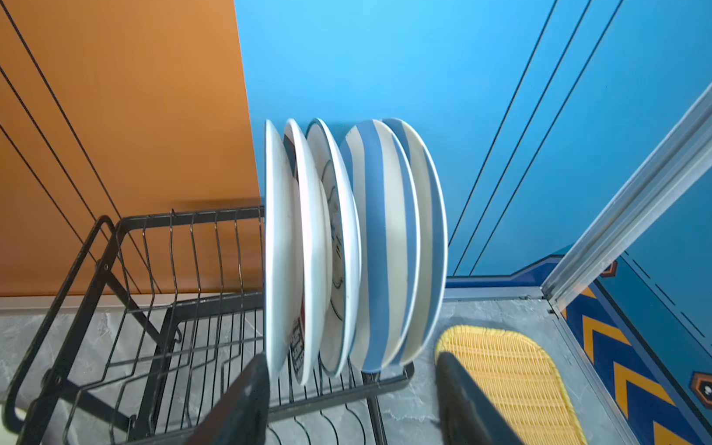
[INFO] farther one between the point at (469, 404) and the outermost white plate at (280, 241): The outermost white plate at (280, 241).
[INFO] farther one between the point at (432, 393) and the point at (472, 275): The point at (472, 275).
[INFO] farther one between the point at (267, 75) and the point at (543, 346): The point at (543, 346).
